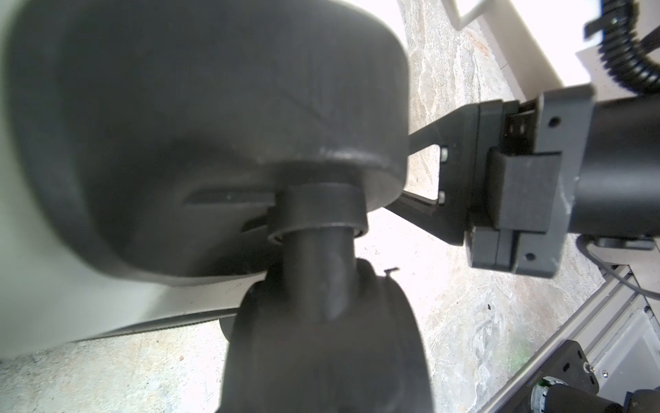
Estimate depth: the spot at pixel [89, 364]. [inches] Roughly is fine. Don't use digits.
Seven inches

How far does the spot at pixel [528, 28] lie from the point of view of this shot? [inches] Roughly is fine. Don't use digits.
Four inches

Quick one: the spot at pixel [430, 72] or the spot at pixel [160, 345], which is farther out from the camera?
The spot at pixel [430, 72]

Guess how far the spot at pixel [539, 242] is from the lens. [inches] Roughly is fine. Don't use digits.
Four inches

